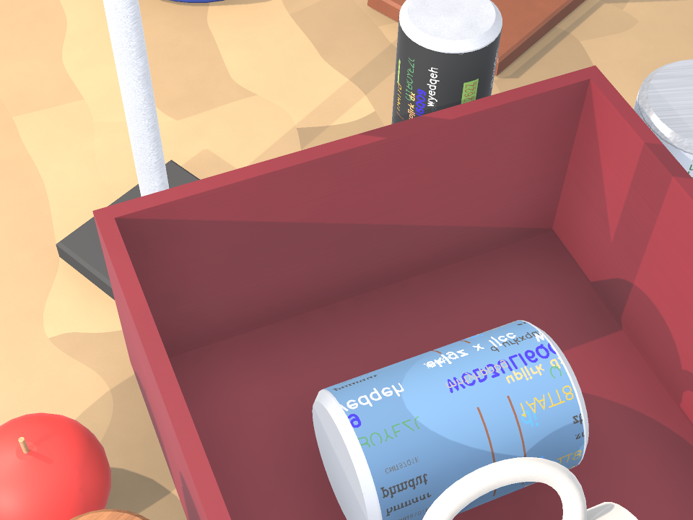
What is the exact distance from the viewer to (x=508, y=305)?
23.34 inches

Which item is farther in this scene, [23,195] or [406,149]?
[23,195]

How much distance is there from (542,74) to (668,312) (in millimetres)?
240

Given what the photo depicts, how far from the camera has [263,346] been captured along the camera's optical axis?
0.573m

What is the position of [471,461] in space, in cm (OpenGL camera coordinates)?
(5.4, -8.7, -46.5)

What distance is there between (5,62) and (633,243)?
1.411ft

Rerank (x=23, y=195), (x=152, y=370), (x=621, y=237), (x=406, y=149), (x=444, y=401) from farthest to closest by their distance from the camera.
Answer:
(x=23, y=195) → (x=621, y=237) → (x=406, y=149) → (x=444, y=401) → (x=152, y=370)

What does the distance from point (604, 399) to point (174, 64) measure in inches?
14.20

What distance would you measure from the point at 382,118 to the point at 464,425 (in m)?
0.280

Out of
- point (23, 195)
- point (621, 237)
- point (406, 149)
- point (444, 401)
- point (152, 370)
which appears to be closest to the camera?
point (152, 370)

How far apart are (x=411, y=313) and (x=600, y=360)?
10.4cm

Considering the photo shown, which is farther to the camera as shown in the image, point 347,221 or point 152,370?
point 347,221

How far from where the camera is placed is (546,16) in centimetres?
73.5

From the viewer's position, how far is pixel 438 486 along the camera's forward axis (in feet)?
1.516

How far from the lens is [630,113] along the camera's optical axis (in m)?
0.522

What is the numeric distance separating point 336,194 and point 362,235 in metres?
0.040

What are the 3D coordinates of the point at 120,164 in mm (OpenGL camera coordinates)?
(-139, 59, -660)

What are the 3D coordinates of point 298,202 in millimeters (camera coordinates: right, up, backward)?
(-23, 28, -517)

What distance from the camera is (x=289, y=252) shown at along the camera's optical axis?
54.2 centimetres

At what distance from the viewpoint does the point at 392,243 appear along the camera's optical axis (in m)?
0.573

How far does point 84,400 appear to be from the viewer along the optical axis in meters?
0.554

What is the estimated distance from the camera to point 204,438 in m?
0.538
